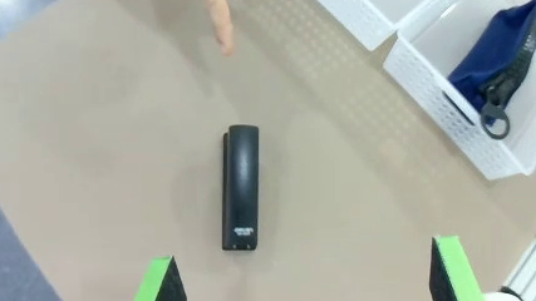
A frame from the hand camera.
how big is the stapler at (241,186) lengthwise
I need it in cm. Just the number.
11.5

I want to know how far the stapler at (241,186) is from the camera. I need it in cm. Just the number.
40.5

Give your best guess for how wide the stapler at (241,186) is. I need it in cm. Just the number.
3.2

